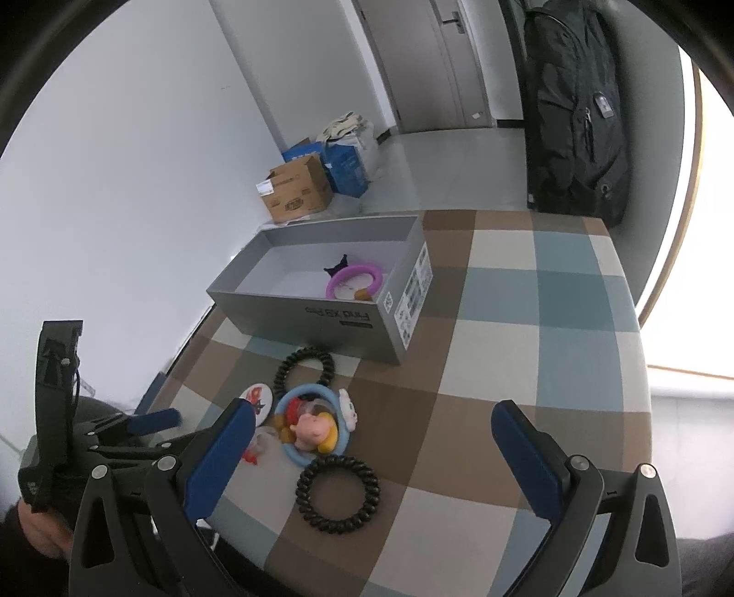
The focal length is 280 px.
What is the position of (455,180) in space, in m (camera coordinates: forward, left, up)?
(1.273, -0.410, 0.708)

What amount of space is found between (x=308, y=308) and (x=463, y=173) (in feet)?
4.781

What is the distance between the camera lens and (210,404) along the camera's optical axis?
0.724ft

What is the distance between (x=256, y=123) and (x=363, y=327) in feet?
4.426

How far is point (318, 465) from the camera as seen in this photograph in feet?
0.495

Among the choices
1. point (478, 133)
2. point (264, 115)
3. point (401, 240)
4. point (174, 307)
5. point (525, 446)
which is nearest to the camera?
point (525, 446)

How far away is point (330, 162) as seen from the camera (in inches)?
45.51

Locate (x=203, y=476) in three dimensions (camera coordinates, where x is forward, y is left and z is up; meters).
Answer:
(0.062, 0.050, -0.046)

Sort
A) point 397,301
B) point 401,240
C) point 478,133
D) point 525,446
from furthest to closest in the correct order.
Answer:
point 478,133 > point 401,240 > point 397,301 > point 525,446

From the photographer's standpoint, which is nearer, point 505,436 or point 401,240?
point 505,436

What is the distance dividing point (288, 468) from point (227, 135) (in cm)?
127.6

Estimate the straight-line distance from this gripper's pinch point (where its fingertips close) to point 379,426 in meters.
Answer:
0.052

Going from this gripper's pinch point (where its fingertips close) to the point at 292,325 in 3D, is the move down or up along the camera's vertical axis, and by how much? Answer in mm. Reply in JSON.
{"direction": "up", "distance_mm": 32}

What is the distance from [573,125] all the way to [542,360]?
352 mm

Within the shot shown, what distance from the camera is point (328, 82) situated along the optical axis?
135.5 cm

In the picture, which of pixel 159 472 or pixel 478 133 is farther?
pixel 478 133

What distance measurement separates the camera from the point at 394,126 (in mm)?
2111

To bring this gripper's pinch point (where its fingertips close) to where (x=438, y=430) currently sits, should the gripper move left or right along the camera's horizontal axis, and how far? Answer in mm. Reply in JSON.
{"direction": "right", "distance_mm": 37}

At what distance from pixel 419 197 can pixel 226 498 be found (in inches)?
52.27

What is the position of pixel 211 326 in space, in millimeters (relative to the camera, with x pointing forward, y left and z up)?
(300, 196, -8)

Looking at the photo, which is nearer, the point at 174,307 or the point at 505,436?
the point at 505,436

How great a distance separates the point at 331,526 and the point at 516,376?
143 millimetres

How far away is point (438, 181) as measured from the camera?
51.44 inches

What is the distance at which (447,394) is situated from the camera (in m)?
0.171

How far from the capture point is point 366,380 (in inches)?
7.73

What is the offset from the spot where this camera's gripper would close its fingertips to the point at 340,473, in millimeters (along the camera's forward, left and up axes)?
(25, 22, -58)

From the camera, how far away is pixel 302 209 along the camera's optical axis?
1.112 meters
